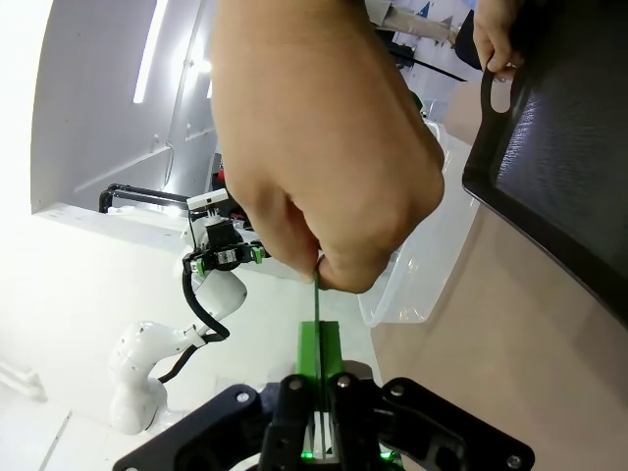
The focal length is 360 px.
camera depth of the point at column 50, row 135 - 1.64 metres
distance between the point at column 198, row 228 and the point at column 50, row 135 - 1.81 metres
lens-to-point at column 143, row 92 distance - 2.78 metres
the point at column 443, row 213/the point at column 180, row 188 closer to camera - The point at column 443, row 213
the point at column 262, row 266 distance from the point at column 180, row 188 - 3.38 metres
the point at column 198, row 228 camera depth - 0.64 metres
